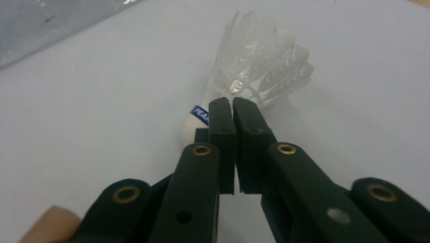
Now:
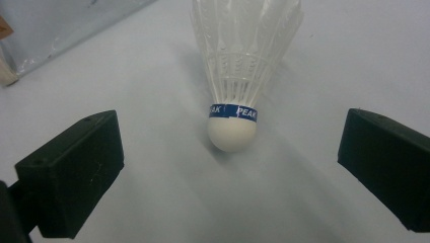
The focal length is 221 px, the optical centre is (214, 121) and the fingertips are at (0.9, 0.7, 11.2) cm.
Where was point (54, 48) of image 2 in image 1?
[5, 59]
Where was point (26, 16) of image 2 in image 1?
out of view
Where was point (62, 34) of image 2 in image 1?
[14, 48]
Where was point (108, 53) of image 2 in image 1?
[57, 63]
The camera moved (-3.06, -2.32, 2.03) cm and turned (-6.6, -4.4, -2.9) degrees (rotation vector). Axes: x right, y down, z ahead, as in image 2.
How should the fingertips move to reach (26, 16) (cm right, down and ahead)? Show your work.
In image 1: out of view, so can't triangulate
Depth ≈ 18.1 cm
Right of the camera = (x − centre x) × depth / focal length = (26 − 214) × 18.1 / 221 = -15.4 cm
Down from the camera = (y − centre y) × depth / focal length = (16 − 121) × 18.1 / 221 = -8.6 cm
Offset = (right, down, depth) − fingertips = (-15.4, -8.6, 18.1) − (0.9, 0.7, 11.2) = (-16.3, -9.3, 6.9) cm
Is that point where the fingertips would close? no
